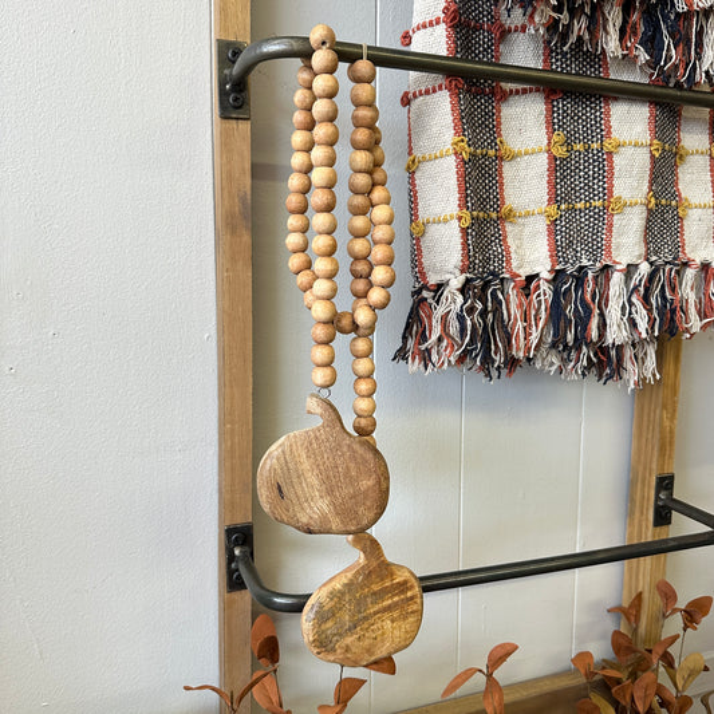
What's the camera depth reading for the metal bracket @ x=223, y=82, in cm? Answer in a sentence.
That's 79 centimetres.

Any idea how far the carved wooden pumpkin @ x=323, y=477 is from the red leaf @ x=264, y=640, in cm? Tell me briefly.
Somewhere around 22 centimetres.

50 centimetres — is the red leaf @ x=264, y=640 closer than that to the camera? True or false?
False

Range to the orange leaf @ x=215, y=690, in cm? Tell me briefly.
Roughly 81 centimetres from the viewpoint.

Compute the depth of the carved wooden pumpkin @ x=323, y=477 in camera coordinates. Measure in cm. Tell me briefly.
Around 69 centimetres.

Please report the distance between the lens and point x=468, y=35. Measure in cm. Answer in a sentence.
I'd estimate 82 centimetres.

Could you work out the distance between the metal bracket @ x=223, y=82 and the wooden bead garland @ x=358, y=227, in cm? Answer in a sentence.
I'd say 18 centimetres.

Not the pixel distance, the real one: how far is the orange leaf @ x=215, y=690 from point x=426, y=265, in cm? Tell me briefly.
approx 39 centimetres

